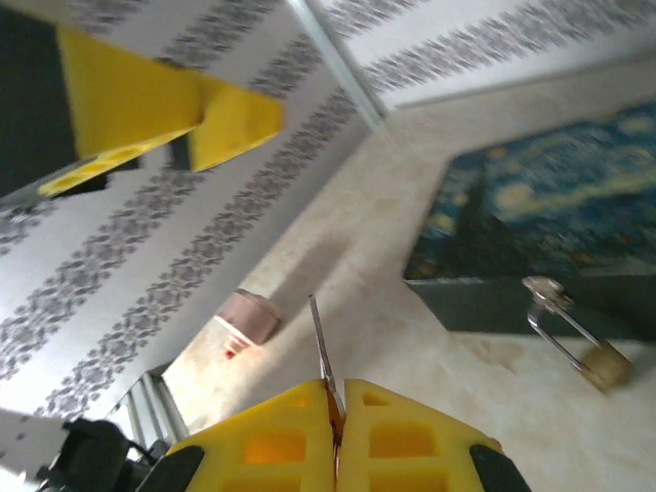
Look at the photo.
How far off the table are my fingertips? The drop is 24.9 centimetres.
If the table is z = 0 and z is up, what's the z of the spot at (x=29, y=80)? It's 34.2 centimetres up.
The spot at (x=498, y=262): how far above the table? Its height is 8.6 centimetres.
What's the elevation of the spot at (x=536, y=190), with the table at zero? It's 8.6 centimetres up.
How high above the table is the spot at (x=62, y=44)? It's 34.3 centimetres up.
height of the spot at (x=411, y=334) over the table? It's 0.0 centimetres up.
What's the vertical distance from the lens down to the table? The camera is at 31.8 centimetres.
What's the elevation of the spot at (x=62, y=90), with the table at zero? Its height is 33.5 centimetres.
